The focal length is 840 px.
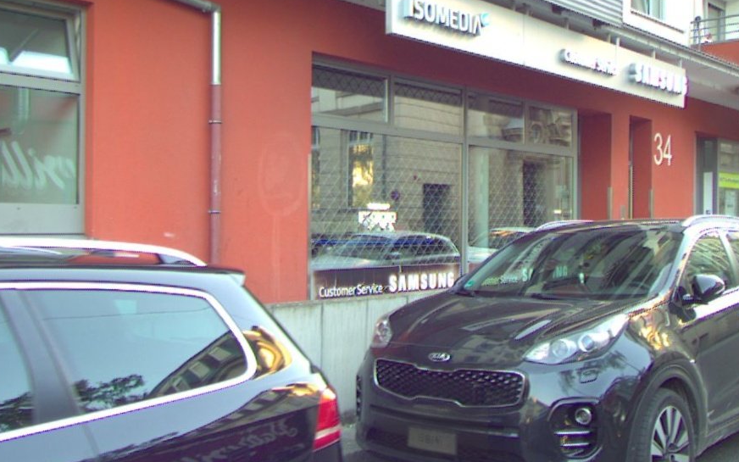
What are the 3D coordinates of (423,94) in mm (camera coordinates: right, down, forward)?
(794, -2011, 13080)

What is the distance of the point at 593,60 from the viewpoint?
11.6 m

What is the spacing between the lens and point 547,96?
1349 cm

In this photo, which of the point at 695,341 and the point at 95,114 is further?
the point at 95,114

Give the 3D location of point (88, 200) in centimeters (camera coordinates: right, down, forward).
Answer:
(-254, -27, 735)

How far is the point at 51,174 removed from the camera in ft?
25.1

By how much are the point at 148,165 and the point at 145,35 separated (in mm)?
1176

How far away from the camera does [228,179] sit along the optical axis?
848 centimetres

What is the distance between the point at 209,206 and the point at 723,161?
1430 centimetres

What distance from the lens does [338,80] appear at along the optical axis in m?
11.6

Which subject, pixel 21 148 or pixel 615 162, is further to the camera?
pixel 615 162

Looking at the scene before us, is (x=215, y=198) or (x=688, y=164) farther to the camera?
(x=688, y=164)

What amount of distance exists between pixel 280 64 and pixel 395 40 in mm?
1992

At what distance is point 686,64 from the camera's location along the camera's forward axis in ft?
49.8

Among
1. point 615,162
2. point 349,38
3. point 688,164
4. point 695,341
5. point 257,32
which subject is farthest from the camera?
point 688,164

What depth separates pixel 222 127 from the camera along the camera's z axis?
813cm

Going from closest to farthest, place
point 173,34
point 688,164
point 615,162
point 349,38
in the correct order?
point 173,34 < point 349,38 < point 615,162 < point 688,164

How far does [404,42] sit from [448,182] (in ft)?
97.5

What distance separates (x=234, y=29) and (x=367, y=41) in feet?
6.70

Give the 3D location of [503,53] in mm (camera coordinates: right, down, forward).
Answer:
(1537, -1994, 10050)

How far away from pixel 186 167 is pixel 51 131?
4.37ft

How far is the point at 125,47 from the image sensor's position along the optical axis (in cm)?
751

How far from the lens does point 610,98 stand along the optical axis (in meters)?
14.9
